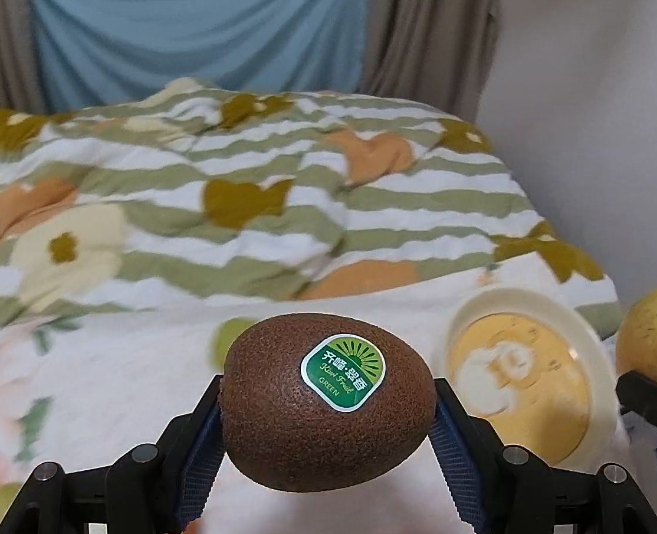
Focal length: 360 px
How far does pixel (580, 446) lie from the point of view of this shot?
0.240m, roughly.
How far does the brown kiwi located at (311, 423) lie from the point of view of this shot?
0.077m, roughly.
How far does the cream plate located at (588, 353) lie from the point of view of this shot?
0.297m, roughly.
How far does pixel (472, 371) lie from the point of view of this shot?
0.297m, roughly.
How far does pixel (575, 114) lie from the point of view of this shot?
0.754m, roughly.
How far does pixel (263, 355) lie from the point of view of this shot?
0.087m, roughly.
